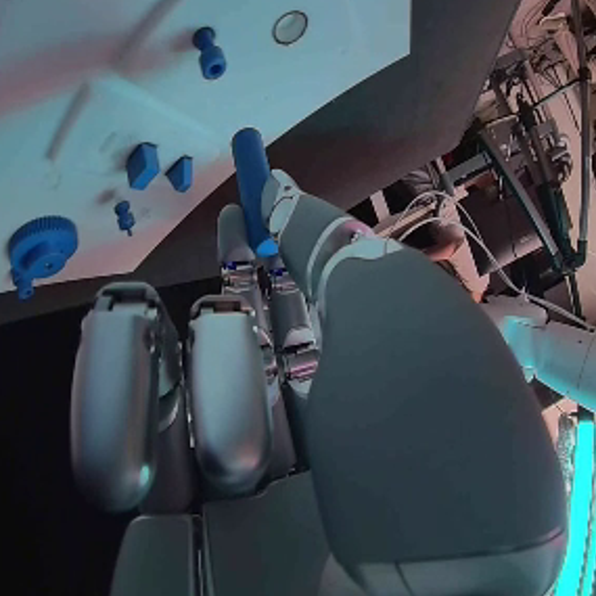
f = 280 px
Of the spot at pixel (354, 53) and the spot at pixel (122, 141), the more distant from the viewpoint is the spot at pixel (354, 53).
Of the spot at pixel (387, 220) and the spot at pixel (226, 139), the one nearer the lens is the spot at pixel (226, 139).
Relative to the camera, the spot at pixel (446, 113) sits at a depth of 37.0 centimeters.
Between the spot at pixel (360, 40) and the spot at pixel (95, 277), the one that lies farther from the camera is the spot at pixel (95, 277).
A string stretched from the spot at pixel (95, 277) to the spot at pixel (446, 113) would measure 54.5 centimeters.
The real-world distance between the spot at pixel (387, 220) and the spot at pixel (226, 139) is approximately 134.4 centimeters.
